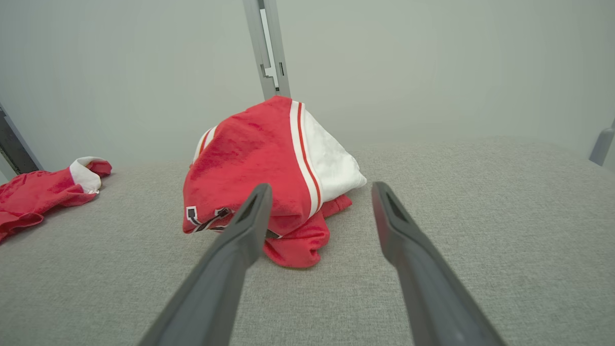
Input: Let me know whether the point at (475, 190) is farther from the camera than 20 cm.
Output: yep
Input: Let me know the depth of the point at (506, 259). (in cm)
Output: around 21.9 cm
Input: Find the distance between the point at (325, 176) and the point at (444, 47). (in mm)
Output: around 589 mm
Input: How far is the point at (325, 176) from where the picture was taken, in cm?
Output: around 26.5 cm
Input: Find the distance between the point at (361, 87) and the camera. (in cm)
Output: around 69.7 cm
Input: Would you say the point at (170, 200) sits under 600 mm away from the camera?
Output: yep
